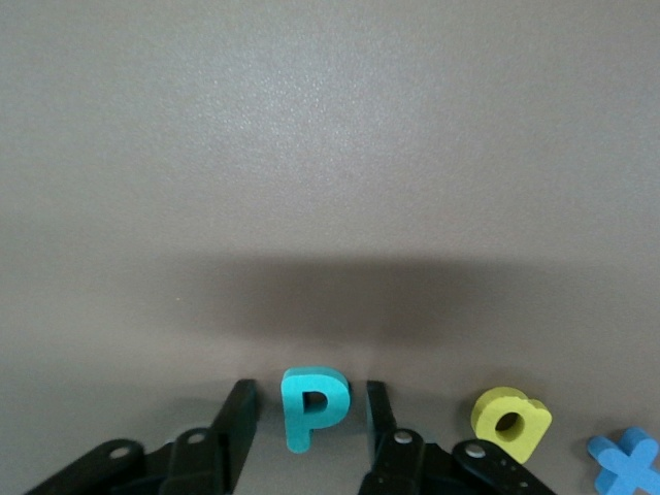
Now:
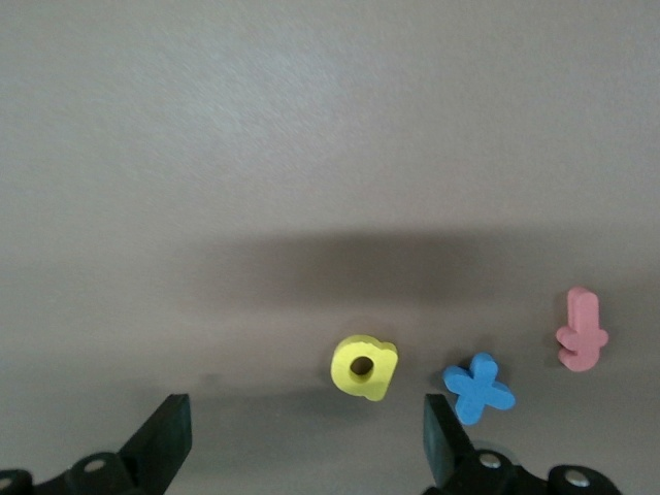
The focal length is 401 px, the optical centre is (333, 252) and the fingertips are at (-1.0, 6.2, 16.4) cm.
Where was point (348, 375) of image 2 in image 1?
[494, 430]
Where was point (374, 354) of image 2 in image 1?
[527, 412]
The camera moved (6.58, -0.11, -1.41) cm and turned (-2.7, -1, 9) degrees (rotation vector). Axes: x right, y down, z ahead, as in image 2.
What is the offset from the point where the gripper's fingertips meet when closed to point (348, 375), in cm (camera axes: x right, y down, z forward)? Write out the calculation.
Same point in image 1: (494, 430)
Lens distortion: small
Without the rotation = (494, 430) rotated by (2.7, 1, -9) degrees = (523, 382)
Disparity in x = 523 - 348 = 175 px
Pixels from centre = 523 - 333 = 190 px
Depth = (focal length · move right - pixels from centre · move ahead) / disparity = (401 · 6.58 - 190 · (-1.41)) / 175 = (2638.58 - (-267.9)) / 175 = 2906.48 / 175 = 16.6 cm
Right of the camera = (x - centre x) · depth / focal length = (348 - 333) · 16.6 / 401 = 0.6 cm
Down from the camera = (y - centre y) · depth / focal length = (375 - 252) · 16.6 / 401 = 5.1 cm
Offset = (right, down, depth) - fingertips = (0.6, 5.1, 16.6) - (-1.0, 6.2, 16.4) = (1.6, -1.1, 0.2) cm
Between the fingers? maybe
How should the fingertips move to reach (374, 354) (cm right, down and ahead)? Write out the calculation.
Same point in image 1: (527, 412)
Lens distortion: small
Without the rotation = (527, 412) rotated by (2.7, 1, -9) degrees = (554, 360)
Disparity in x = 554 - 374 = 180 px
Pixels from centre = 554 - 333 = 221 px
Depth = (focal length · move right - pixels from centre · move ahead) / disparity = (401 · 6.58 - 221 · (-1.41)) / 180 = (2638.58 - (-311.61)) / 180 = 2950.19 / 180 = 16.4 cm
Right of the camera = (x - centre x) · depth / focal length = (374 - 333) · 16.4 / 401 = 1.7 cm
Down from the camera = (y - centre y) · depth / focal length = (354 - 252) · 16.4 / 401 = 4.2 cm
Offset = (right, down, depth) - fingertips = (1.7, 4.2, 16.4) - (-1.0, 6.2, 16.4) = (2.7, -2.0, 0.0) cm
Between the fingers? no
